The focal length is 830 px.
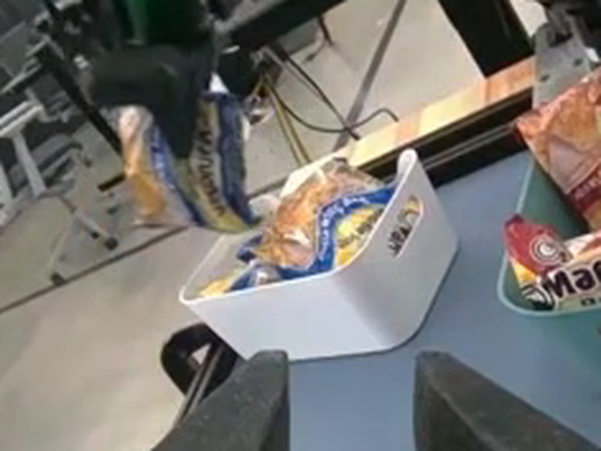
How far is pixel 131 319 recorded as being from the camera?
128.84 inches

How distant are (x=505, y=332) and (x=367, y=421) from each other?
0.345 feet

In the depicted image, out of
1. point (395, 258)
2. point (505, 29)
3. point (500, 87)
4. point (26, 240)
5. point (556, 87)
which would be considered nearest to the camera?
point (395, 258)

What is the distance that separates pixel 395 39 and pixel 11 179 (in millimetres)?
2224

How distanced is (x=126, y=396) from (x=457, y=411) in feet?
9.258

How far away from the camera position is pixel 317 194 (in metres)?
0.606

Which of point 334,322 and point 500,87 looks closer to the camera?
point 334,322

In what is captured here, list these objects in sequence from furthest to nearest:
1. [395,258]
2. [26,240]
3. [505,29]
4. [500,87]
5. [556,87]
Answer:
[26,240], [505,29], [500,87], [556,87], [395,258]

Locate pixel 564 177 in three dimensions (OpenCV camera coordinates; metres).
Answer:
(0.153, -0.028, 0.485)

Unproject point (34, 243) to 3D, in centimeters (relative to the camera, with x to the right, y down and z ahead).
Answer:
(-166.1, 11.3, 509.1)

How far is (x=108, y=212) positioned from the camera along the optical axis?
15.103 ft

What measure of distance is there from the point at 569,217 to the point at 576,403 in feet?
0.368

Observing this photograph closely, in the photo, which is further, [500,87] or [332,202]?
[500,87]

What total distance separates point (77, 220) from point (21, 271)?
2.055 ft

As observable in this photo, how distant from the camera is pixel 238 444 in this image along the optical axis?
3.00 inches

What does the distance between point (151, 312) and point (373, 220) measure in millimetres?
2740

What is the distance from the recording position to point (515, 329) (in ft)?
1.710

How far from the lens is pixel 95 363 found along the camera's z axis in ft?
10.338

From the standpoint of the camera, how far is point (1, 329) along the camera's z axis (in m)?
4.173

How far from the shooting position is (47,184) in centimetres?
441.8

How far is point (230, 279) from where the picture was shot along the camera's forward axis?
2.090ft

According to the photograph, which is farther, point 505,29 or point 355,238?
point 505,29

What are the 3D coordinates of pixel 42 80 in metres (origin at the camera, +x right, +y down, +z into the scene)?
(-1.427, -0.797, 4.515)
